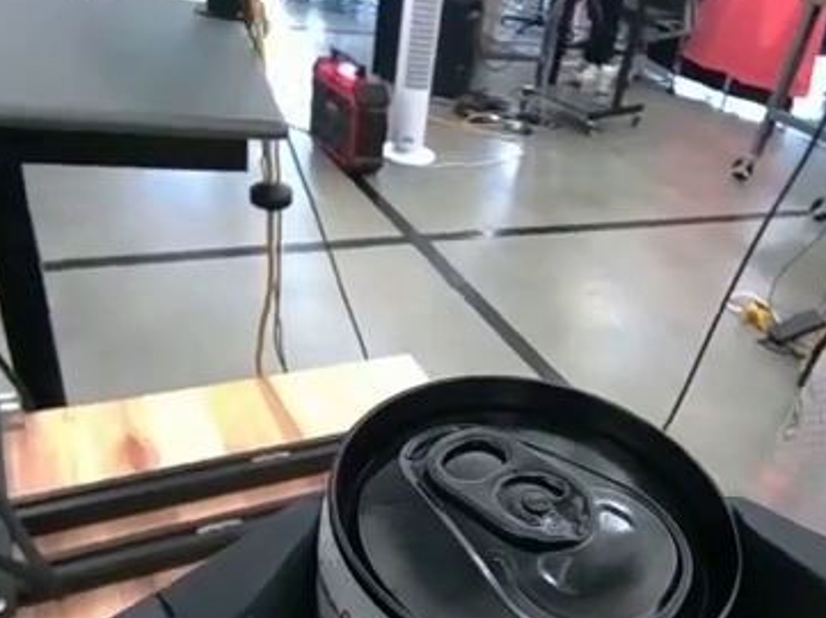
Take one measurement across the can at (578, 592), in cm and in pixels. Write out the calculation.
Real size ≈ 5.2 cm
Opposite edges: (319, 592), (735, 592)
Apparent size = 735 - 319 = 416 px
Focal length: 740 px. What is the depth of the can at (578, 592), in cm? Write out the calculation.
Depth = focal length * real size / apparent size = 740 * 5.2 / 416 = 9.2 cm
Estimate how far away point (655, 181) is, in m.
3.91
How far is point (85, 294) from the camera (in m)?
2.23
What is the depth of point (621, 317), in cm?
264.5
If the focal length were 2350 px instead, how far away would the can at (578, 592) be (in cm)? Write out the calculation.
Depth = focal length * real size / apparent size = 2350 * 5.2 / 416 = 29.4 cm
